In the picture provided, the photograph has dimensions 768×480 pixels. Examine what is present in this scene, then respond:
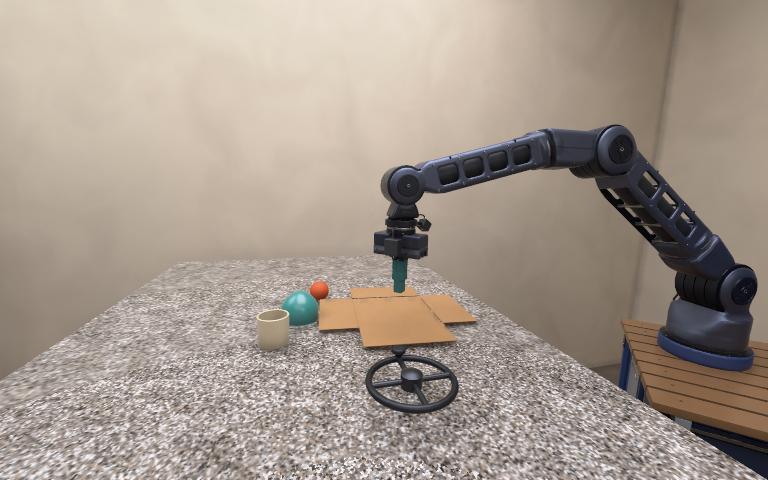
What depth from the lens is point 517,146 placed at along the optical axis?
27.47 inches

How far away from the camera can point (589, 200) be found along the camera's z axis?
2177mm

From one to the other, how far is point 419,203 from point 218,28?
127.4cm

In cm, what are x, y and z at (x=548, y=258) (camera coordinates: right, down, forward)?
(109.3, 12.3, 216.6)

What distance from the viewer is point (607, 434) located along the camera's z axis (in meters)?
0.489

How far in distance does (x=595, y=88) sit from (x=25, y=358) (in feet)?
11.050

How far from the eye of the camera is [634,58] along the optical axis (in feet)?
6.856

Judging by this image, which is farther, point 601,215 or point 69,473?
point 601,215

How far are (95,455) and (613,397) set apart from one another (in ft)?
2.635

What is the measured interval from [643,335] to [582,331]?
1.446 metres

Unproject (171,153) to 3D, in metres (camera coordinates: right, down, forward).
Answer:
(-0.984, -0.400, 1.509)

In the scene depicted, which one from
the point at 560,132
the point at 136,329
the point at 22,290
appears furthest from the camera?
the point at 22,290

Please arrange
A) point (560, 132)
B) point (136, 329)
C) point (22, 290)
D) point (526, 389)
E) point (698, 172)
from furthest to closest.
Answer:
point (698, 172)
point (22, 290)
point (136, 329)
point (560, 132)
point (526, 389)

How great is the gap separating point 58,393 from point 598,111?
2.686 metres

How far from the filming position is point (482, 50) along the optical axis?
1.818 m

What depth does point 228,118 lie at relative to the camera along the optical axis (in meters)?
1.547

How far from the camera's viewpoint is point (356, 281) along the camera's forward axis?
125.0cm

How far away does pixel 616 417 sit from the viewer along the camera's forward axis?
1.727ft

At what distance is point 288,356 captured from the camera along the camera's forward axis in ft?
2.276

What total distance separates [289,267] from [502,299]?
139.5 centimetres

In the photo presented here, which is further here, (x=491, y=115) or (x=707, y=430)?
(x=491, y=115)

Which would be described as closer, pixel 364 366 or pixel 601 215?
pixel 364 366

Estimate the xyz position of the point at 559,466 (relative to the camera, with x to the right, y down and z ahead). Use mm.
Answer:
(232, 299, 431)
